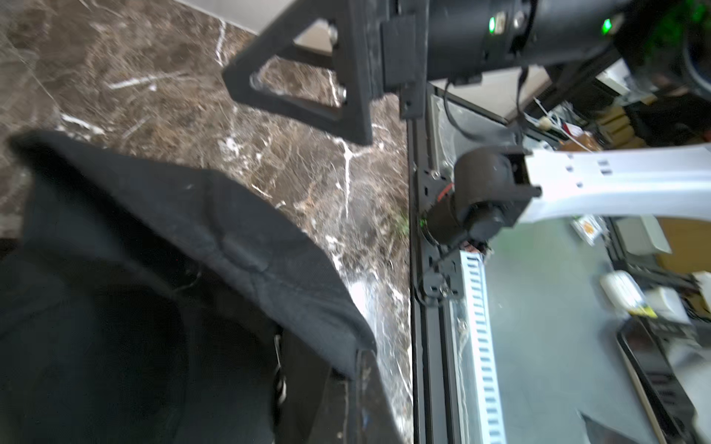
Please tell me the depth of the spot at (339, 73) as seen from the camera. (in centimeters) 11.0
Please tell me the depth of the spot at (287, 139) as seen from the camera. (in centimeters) 35.4
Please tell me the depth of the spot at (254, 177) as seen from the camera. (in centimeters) 31.6
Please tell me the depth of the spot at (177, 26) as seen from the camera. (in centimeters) 35.3
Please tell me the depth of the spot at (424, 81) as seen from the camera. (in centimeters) 12.2
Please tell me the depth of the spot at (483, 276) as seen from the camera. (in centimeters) 39.0
